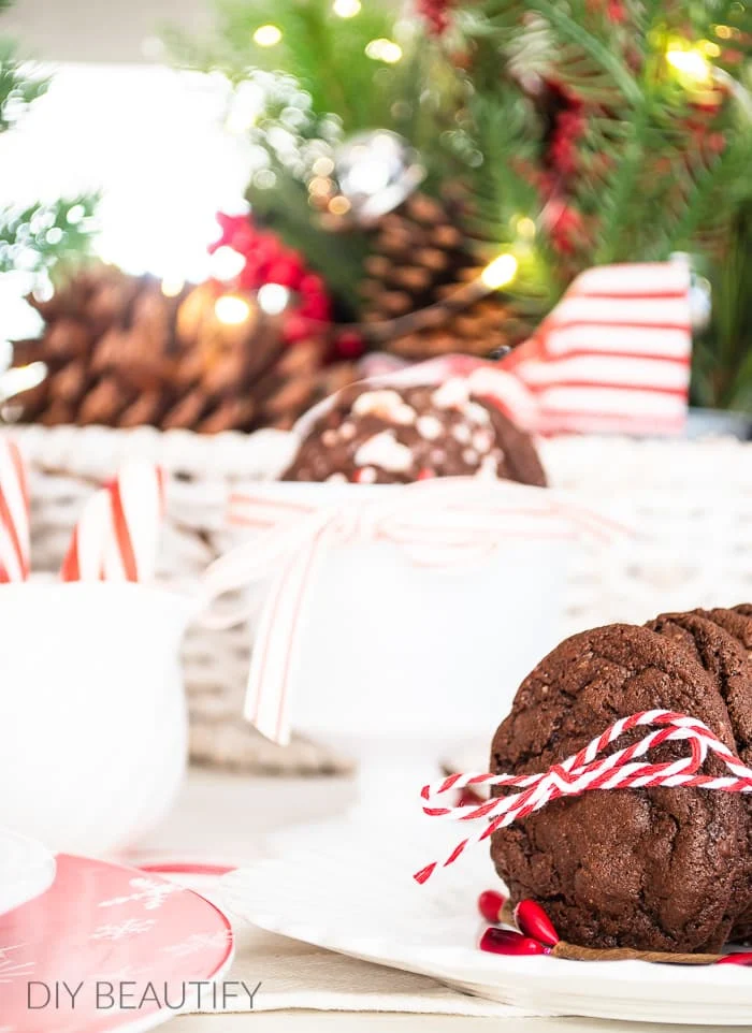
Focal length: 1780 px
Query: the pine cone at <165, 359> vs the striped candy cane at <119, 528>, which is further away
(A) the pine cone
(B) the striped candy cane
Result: A
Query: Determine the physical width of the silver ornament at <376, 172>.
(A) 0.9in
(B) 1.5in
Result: B
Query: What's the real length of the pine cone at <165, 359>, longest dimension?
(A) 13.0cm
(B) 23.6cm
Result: A
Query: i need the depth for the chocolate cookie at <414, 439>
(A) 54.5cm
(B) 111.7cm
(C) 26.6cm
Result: A
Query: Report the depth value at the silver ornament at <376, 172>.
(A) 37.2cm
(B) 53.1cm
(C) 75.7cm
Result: C
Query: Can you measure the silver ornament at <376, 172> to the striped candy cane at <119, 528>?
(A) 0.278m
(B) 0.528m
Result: A
